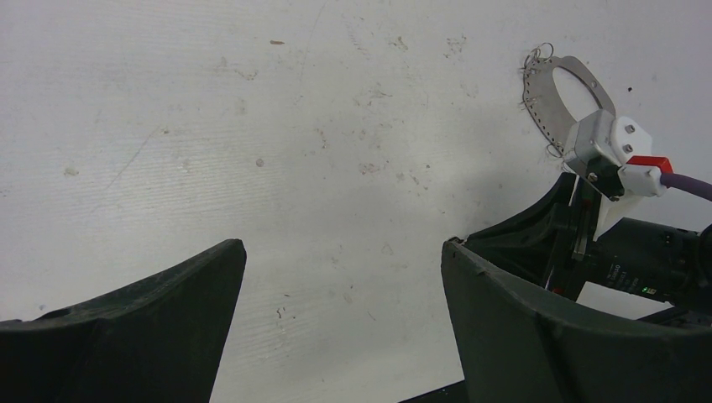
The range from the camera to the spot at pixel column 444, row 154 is 37.9 centimetres.
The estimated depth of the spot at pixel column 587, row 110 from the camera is 45.6 centimetres.
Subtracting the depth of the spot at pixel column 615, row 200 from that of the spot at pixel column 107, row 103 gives 4.8 centimetres.
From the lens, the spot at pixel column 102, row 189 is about 27.2 centimetres away.
